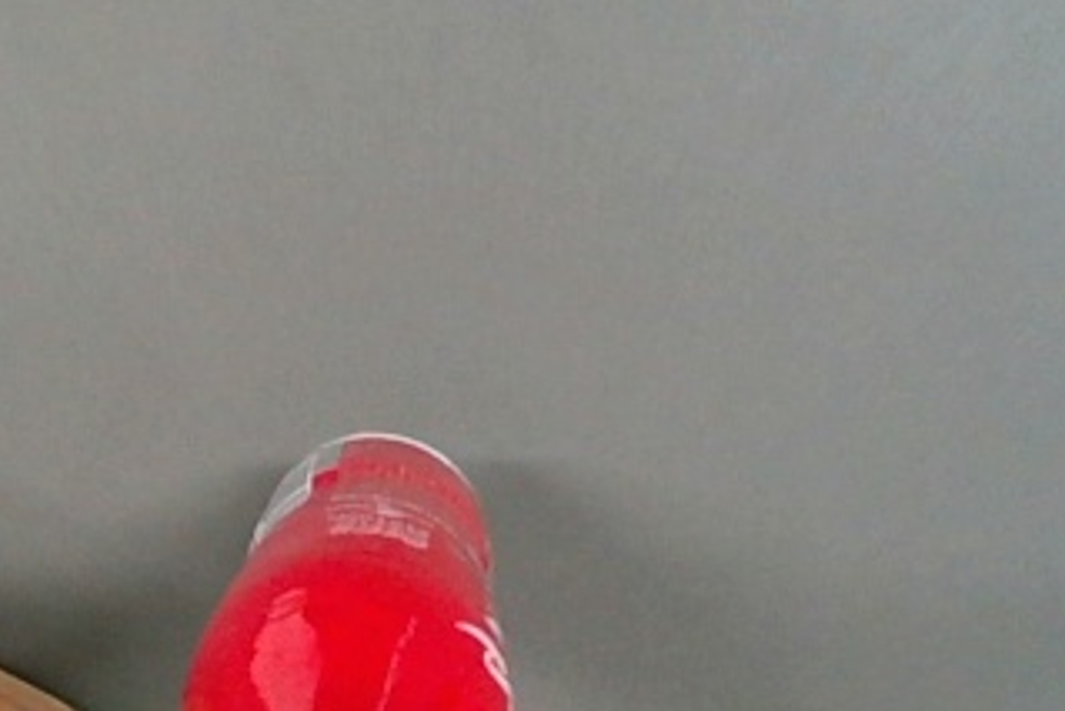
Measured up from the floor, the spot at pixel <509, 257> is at 0.0 cm.
